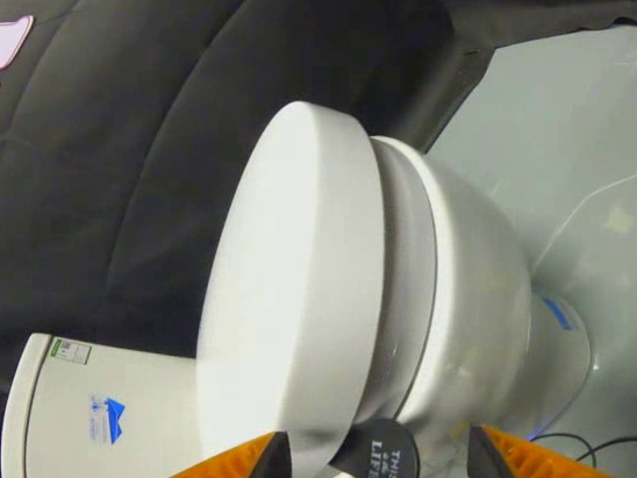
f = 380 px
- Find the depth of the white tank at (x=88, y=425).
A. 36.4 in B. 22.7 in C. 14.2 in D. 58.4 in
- C
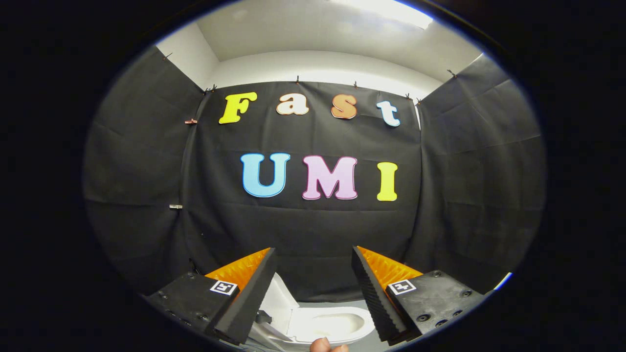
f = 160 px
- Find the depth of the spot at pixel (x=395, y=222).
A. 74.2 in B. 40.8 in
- B
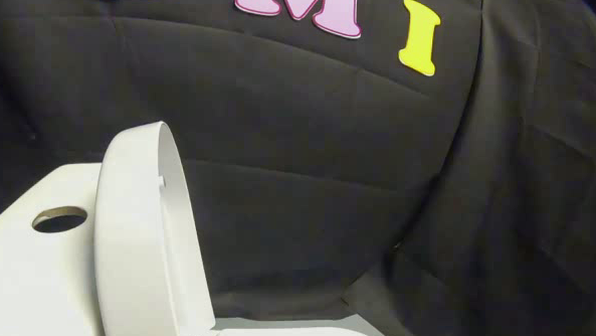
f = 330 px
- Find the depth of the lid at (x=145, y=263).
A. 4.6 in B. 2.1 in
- A
